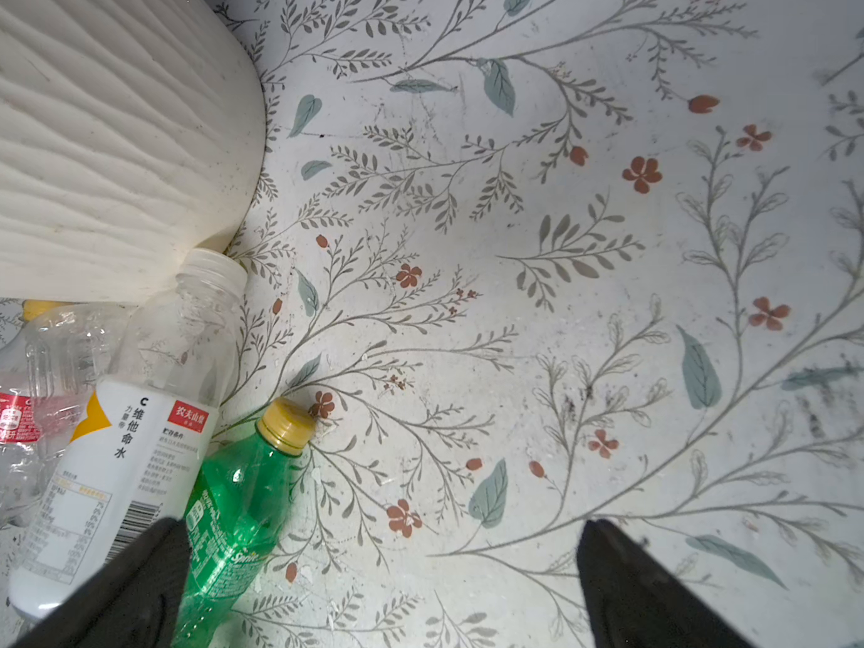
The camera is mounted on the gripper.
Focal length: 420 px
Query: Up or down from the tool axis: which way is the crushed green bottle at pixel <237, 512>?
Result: Down.
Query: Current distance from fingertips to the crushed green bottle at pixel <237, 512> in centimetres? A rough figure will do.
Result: 16 centimeters.
